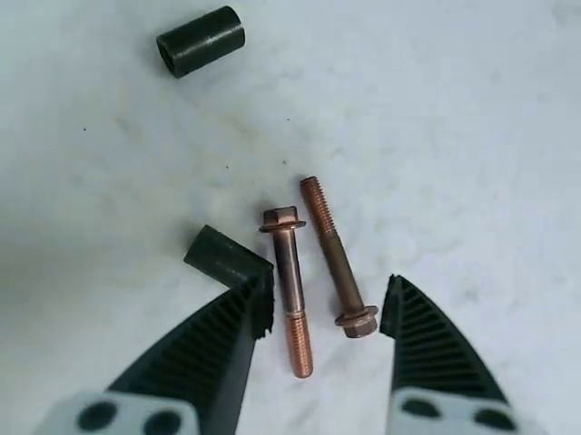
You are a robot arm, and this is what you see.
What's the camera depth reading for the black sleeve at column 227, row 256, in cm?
17.3 cm
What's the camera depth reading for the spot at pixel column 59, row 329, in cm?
16.5 cm
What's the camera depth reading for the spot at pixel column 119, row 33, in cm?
17.7 cm
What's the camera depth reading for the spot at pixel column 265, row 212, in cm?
18.3 cm
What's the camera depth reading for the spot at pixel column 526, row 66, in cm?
24.9 cm
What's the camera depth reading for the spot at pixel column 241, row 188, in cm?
19.3 cm
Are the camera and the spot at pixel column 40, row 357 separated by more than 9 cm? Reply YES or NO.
YES
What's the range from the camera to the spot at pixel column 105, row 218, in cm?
17.6 cm
